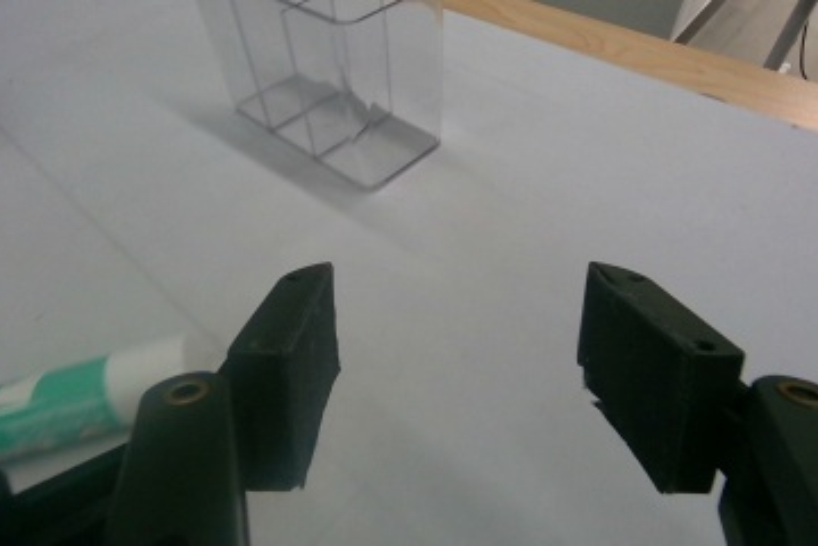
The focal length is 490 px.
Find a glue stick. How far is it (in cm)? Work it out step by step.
Location: (69, 403)
Endpoints: (60, 369), (79, 437)
Size in pixels = √((79 − 60)² + (437 − 369)²) = 71 px
Actual size ≈ 2.3 cm
Distance from the camera = focal length × actual size ÷ size in pixels = 490 × 2.3 ÷ 71 = 15.9 cm
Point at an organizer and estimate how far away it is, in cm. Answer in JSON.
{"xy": [330, 62], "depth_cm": 20.7}
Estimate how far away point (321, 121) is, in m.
0.241
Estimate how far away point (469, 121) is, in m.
0.288
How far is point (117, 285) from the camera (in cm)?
22.0
